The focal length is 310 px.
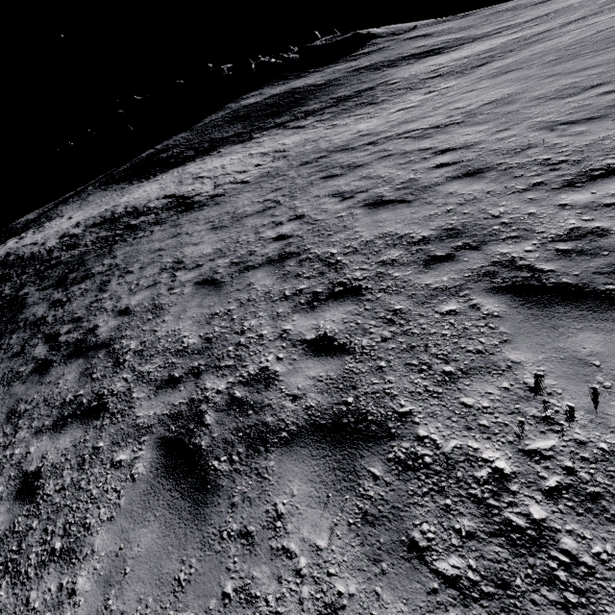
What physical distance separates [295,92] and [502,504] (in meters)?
47.8

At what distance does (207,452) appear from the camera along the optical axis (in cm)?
316

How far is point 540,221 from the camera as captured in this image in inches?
159

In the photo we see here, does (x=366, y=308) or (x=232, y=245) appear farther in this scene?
(x=232, y=245)

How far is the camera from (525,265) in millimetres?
3518

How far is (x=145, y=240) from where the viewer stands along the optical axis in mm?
12820

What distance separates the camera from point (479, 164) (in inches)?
249

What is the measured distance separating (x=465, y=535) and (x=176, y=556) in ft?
7.19

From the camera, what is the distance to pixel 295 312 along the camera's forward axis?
14.8 ft

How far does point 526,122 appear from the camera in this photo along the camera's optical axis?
7422 millimetres

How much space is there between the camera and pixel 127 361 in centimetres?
533

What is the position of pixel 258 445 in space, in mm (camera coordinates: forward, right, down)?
(2986, -481, 1339)

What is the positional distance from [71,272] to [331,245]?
13414 mm

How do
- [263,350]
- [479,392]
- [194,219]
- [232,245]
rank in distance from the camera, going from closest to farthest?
1. [479,392]
2. [263,350]
3. [232,245]
4. [194,219]

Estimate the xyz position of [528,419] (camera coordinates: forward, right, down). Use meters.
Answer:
(2.27, 1.63, 0.83)

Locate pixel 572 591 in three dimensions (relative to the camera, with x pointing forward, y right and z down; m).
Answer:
(1.58, 1.36, 1.46)

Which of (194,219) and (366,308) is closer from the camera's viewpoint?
(366,308)

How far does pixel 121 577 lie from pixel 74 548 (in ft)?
2.53

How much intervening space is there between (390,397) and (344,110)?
26.9 m

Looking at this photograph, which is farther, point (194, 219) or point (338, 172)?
point (194, 219)

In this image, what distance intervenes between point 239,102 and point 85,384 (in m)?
55.8

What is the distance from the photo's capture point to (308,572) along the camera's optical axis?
2062 mm

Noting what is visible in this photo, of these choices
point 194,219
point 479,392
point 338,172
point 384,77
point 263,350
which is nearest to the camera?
point 479,392
